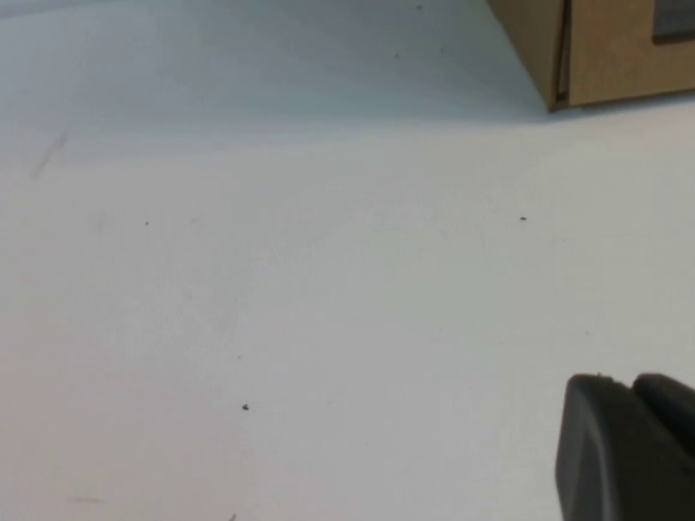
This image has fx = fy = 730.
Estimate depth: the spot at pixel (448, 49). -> It's about 52.7 cm away.
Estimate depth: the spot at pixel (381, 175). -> It's about 41.9 cm away.
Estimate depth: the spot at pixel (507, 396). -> It's about 29.2 cm away.
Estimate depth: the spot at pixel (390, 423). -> It's about 29.0 cm away.
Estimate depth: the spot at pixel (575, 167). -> It's about 39.9 cm away.
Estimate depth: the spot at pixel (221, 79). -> It's about 54.0 cm away.
